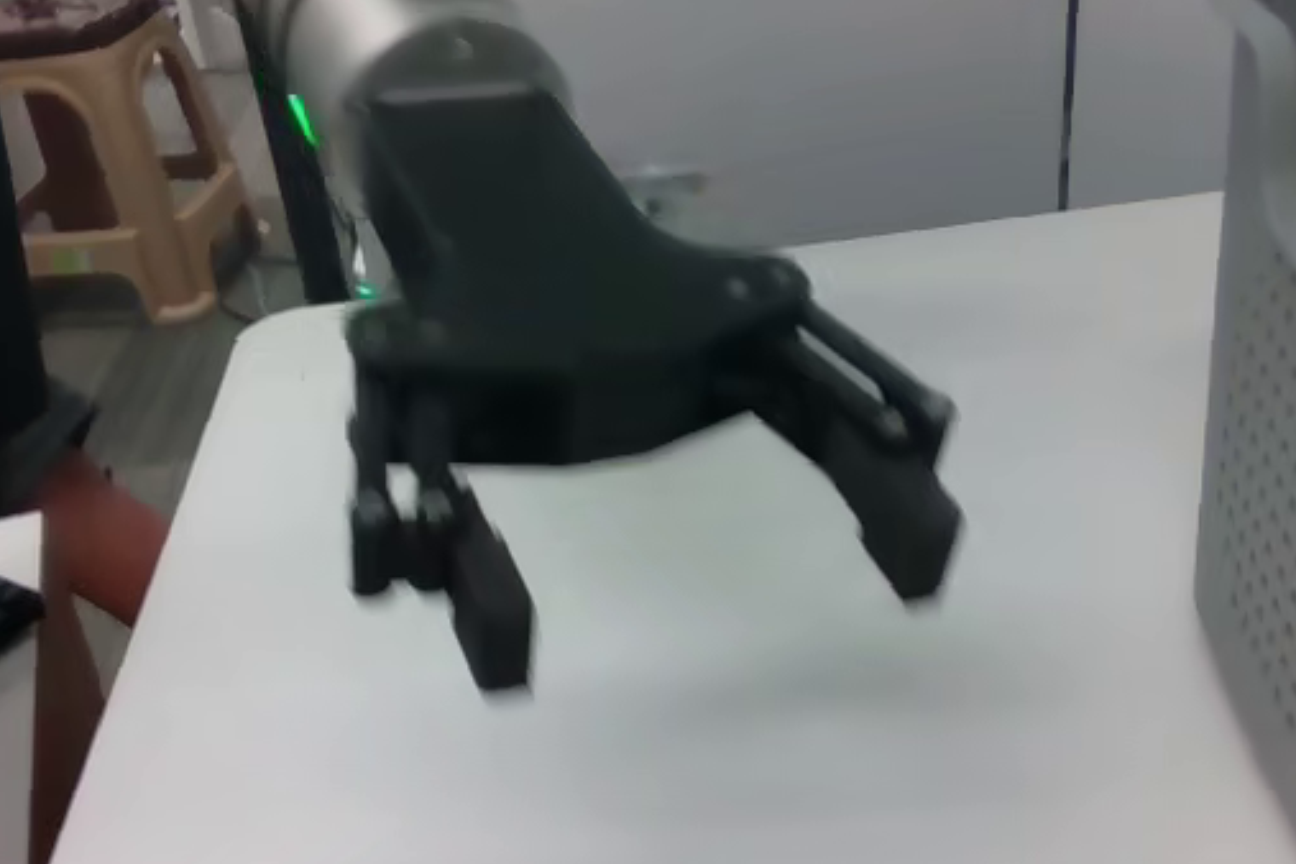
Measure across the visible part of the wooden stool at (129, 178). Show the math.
Actual span ≈ 47.2 cm
Edges: (98, 0), (155, 320)
Span in the image = √((155 − 98)² + (320 − 0)²) = 325 px
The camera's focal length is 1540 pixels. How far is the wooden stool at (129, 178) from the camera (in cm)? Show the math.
Distance from the camera = focal length × actual span / span in the image = 1540 × 47.2 / 325 = 223.7 cm
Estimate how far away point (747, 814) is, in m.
0.425
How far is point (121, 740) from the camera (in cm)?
48.9
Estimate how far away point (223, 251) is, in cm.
250.9
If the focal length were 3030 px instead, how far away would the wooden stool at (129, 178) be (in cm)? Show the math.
Distance from the camera = focal length × actual span / span in the image = 3030 × 47.2 / 325 = 440.0 cm
